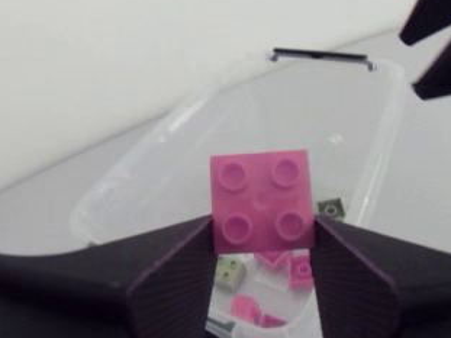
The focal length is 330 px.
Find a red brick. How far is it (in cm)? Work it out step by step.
Position in the image: (264, 200)
Opposite edges: (210, 206), (312, 199)
Size in pixels = sqrt((312 - 210)^2 + (206 - 199)^2) = 102 px
Real size: about 3.2 cm
Depth = focal length * real size / size in pixels = 330 * 3.2 / 102 = 10.4 cm
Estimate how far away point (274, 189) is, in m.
0.102
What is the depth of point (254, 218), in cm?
9.9
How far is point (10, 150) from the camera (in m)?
0.513
